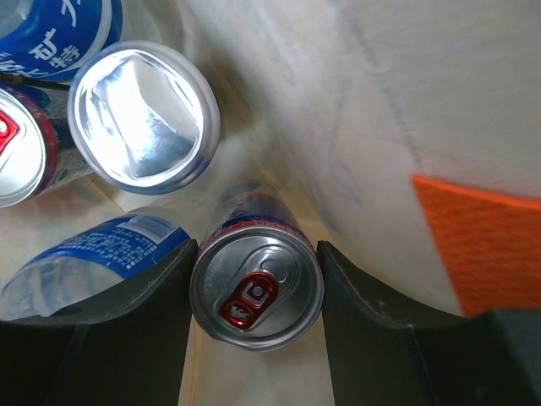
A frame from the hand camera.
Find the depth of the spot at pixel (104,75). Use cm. 11.3
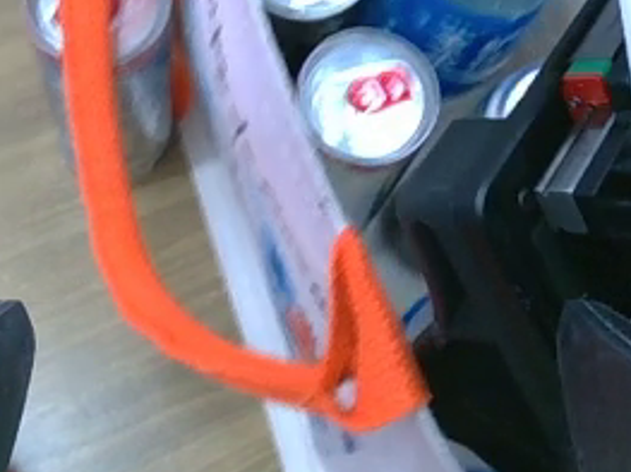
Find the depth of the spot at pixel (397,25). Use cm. 34.8
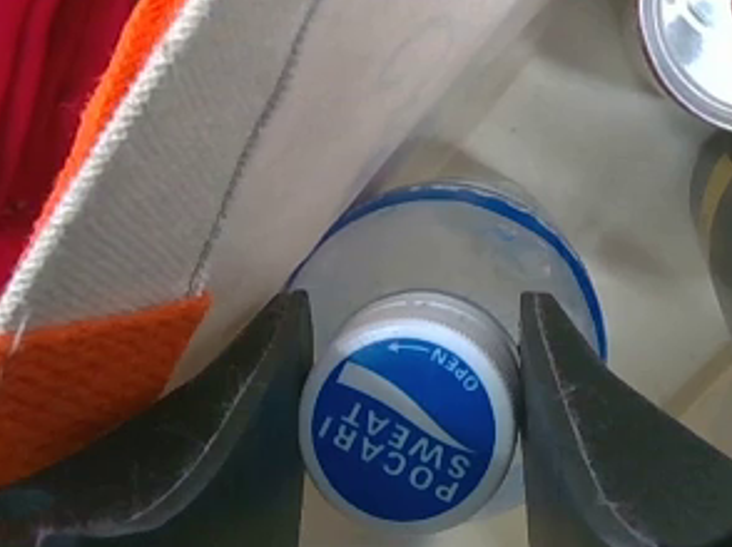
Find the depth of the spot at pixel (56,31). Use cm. 33.3
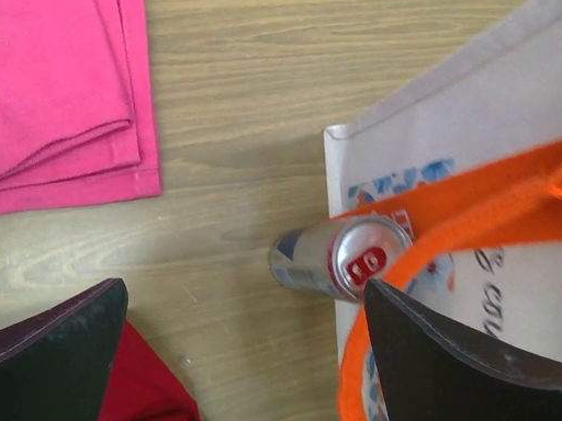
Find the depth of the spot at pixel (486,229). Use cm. 17.7
